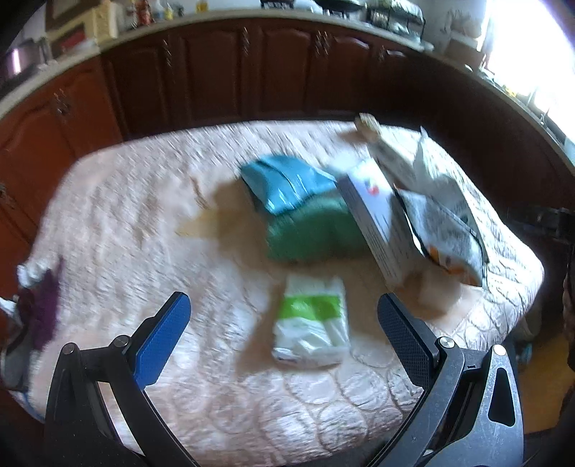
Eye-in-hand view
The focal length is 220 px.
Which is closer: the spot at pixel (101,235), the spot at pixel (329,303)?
spot at pixel (329,303)

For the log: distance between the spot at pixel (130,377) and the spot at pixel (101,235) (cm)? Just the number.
22.8

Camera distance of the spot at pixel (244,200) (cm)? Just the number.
25.2

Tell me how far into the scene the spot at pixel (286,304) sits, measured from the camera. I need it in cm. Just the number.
16.4

